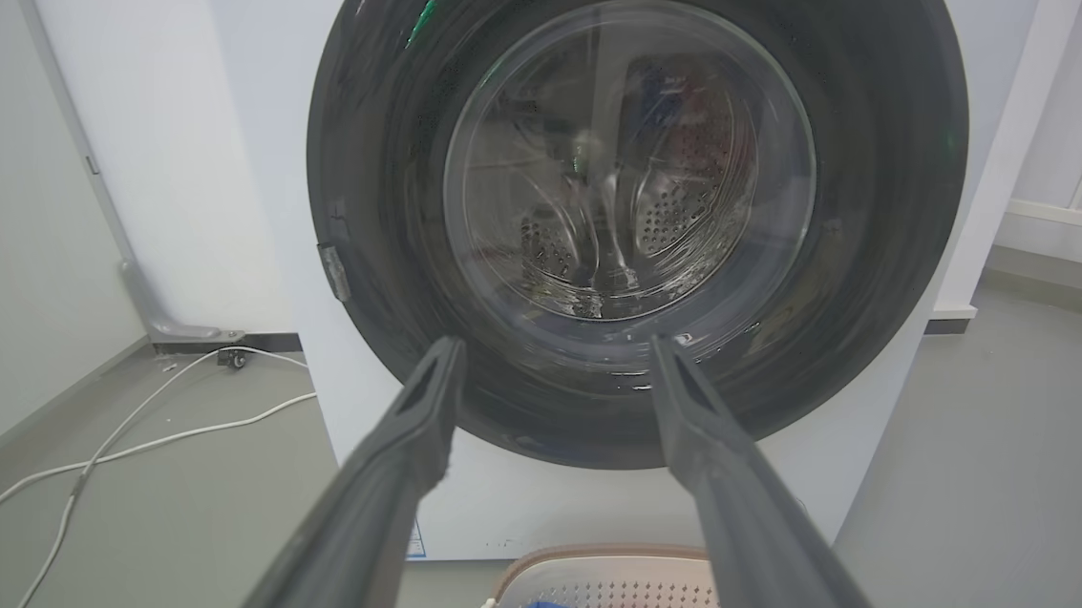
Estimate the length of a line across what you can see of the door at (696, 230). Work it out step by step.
Actual size ~ 49.5 cm
Opposite edges: (315, 230), (950, 230)
Size in the image = 950 - 315 = 635 px
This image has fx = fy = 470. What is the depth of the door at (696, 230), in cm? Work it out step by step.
Distance = focal length * actual size / size in the image = 470 * 49.5 / 635 = 36.6 cm
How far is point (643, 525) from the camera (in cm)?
57.6
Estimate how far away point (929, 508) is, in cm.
70.4
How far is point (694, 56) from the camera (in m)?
0.349
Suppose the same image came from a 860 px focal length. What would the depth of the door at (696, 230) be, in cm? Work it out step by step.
Distance = focal length * actual size / size in the image = 860 * 49.5 / 635 = 67.0 cm
